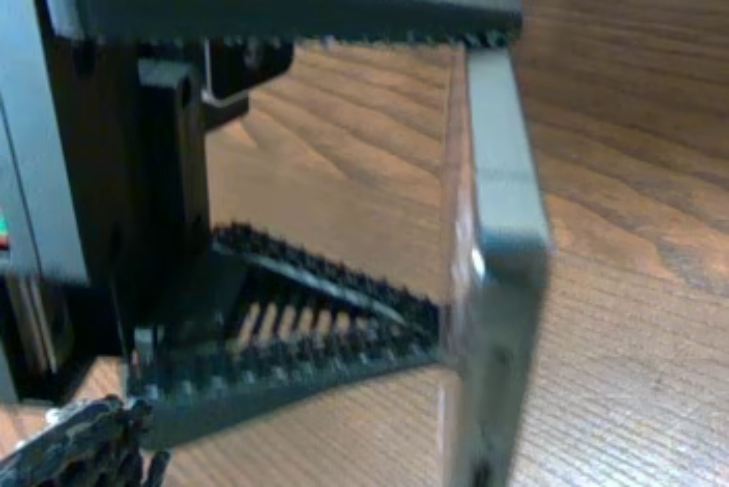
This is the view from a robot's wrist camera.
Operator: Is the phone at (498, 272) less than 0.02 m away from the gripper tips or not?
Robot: no
